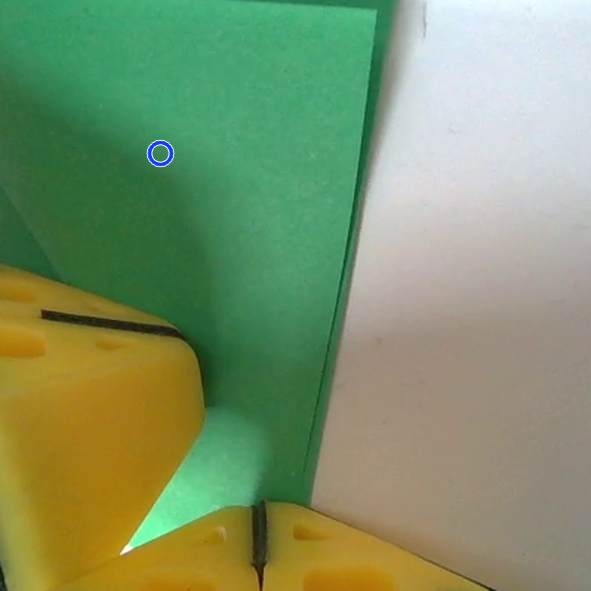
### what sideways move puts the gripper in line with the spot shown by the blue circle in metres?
left: 0.015 m

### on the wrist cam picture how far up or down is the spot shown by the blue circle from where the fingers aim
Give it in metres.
up: 0.056 m

